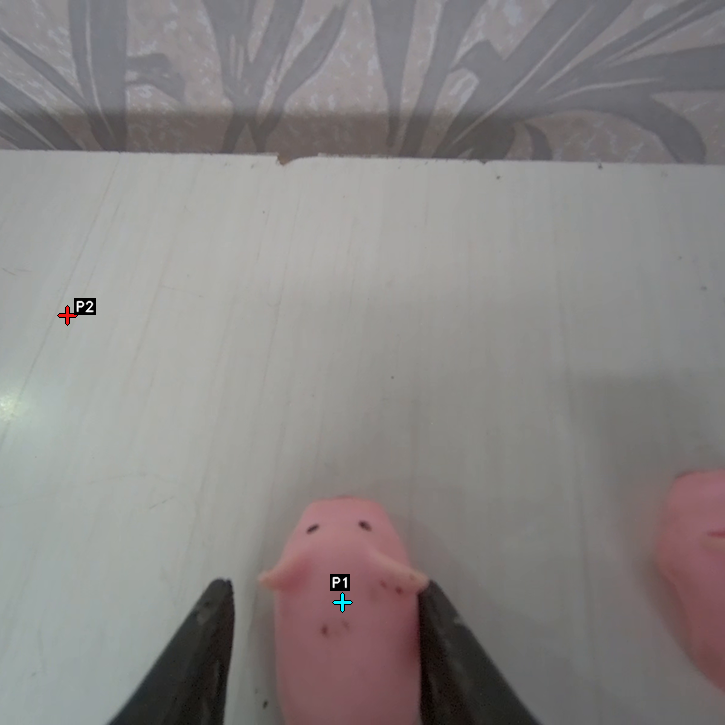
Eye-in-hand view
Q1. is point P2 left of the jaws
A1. Yes.

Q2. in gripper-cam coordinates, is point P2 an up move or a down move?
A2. up

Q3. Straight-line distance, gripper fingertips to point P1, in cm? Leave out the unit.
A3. 1.9

